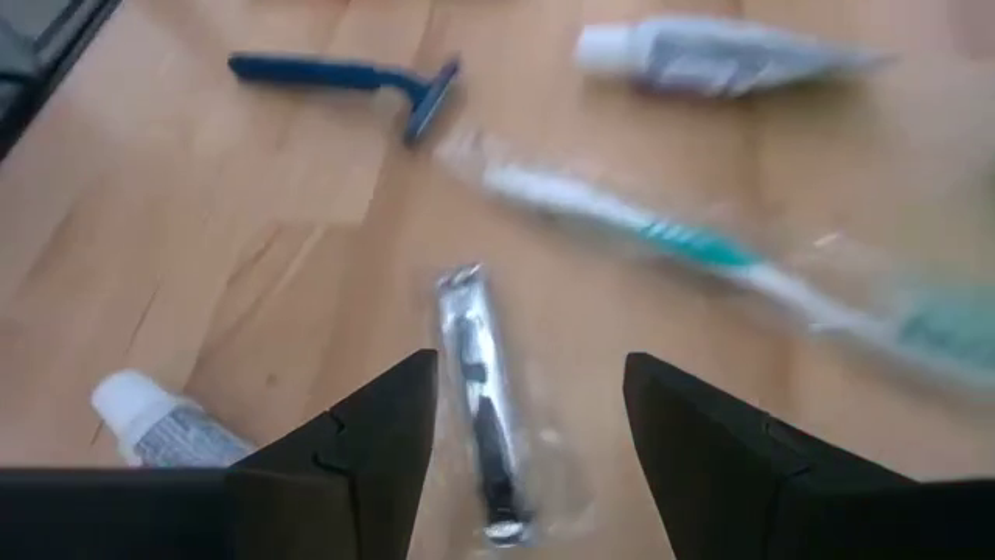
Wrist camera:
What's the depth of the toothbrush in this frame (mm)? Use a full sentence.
The toothbrush sits 129 mm from the camera.
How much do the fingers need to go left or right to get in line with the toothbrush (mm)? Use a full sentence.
The side-to-side move that centers the gripper on the toothbrush is 100 mm to the right.
